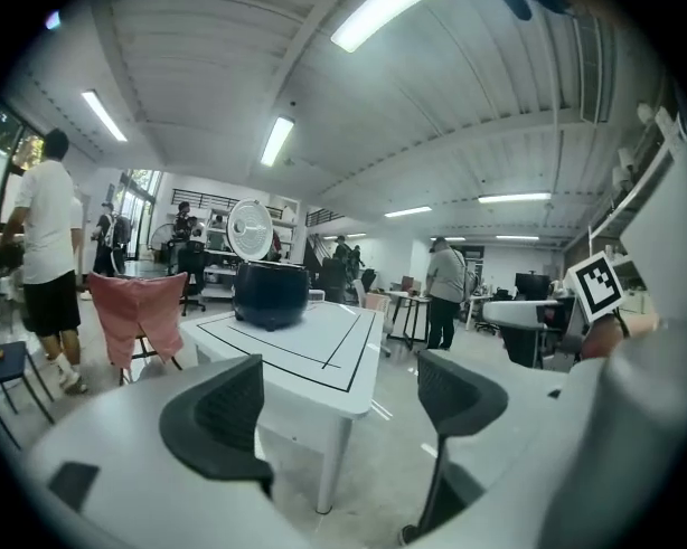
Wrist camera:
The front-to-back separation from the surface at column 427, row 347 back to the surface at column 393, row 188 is 1.36 meters.
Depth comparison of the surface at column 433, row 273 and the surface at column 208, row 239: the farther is the surface at column 208, row 239.
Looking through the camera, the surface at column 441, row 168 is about 2.25 meters away.
